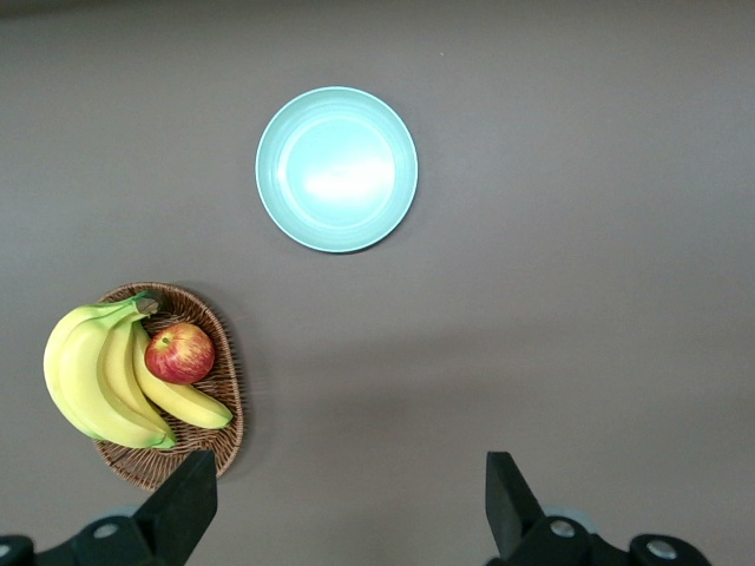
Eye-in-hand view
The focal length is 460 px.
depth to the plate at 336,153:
57.1 cm
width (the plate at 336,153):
19.8 cm
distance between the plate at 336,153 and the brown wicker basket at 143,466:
48.1 cm
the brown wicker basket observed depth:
60.0 cm
